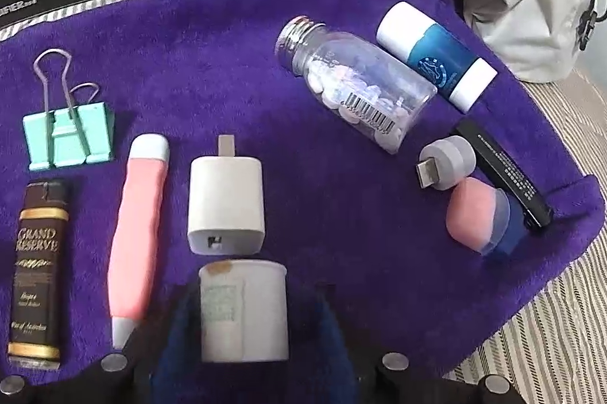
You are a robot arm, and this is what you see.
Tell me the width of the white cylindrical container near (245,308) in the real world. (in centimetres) 2.6 centimeters
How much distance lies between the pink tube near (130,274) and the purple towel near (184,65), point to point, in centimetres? 12.0 centimeters
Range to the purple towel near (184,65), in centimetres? 18.2 centimeters
